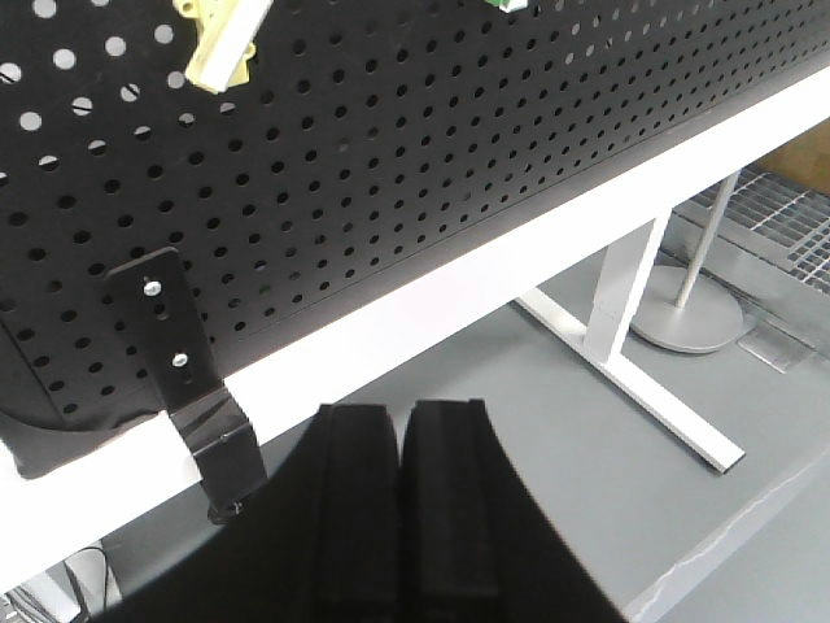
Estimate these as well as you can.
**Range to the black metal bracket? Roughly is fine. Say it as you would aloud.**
twenty-six centimetres

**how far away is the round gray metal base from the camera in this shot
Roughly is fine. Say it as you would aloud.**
one hundred forty-eight centimetres

